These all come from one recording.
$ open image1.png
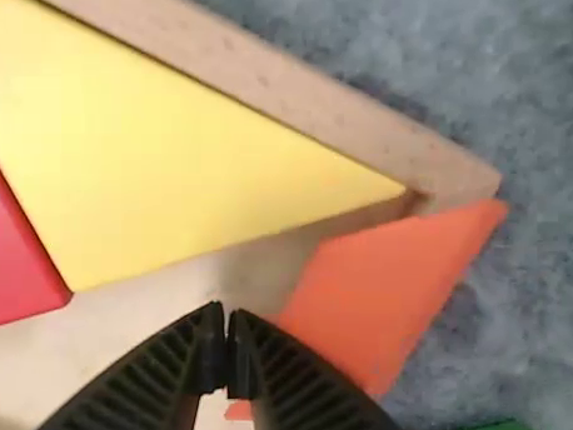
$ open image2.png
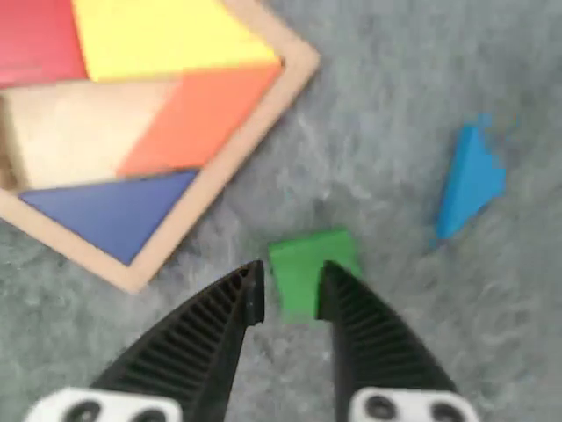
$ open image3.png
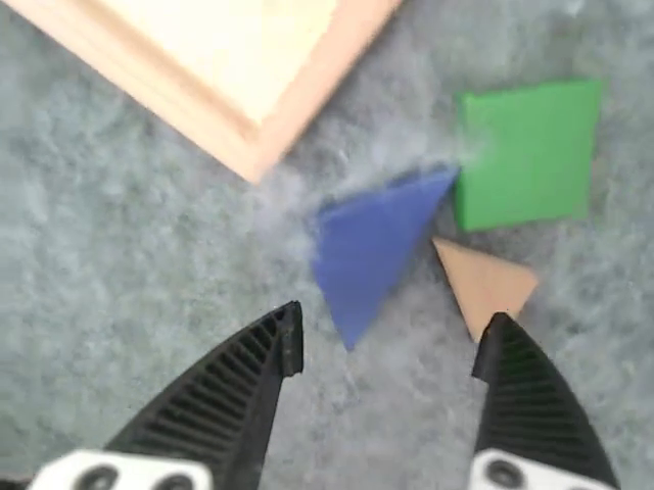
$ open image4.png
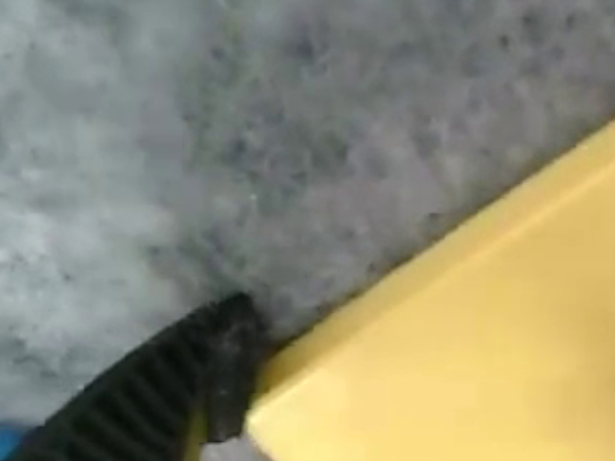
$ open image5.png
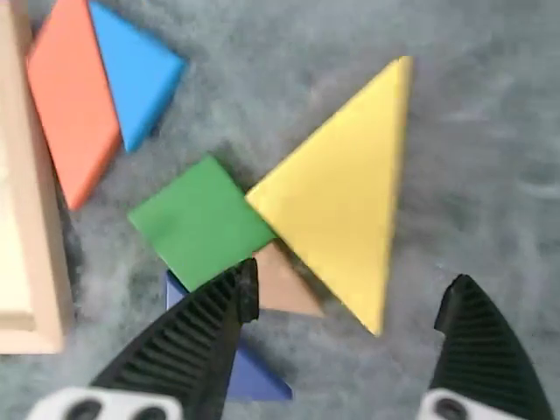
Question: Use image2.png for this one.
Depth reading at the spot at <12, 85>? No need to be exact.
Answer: 139 millimetres

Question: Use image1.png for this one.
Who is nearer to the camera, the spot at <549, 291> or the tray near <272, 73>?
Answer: the tray near <272, 73>

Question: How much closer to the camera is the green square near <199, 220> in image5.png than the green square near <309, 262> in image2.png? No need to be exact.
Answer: 35 millimetres

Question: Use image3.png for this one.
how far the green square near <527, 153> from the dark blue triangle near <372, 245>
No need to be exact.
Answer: 48 millimetres

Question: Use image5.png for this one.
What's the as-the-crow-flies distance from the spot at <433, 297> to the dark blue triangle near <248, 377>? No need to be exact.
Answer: 74 millimetres

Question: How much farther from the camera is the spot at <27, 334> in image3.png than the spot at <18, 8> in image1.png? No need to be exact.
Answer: 64 millimetres

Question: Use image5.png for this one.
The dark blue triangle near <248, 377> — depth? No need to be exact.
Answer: 147 millimetres

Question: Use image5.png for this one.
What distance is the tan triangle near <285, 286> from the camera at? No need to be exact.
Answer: 138 millimetres

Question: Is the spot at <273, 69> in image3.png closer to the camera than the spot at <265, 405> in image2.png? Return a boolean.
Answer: true

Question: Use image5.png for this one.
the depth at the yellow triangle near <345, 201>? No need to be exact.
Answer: 130 millimetres

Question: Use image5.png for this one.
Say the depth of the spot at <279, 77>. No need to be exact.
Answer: 131 millimetres

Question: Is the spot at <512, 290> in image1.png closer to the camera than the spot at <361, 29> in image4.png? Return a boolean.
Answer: false

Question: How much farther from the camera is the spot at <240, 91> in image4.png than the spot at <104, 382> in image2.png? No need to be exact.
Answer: 27 millimetres

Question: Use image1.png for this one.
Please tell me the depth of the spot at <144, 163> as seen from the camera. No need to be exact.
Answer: 101 millimetres

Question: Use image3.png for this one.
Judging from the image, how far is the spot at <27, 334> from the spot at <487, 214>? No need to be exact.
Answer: 152 millimetres

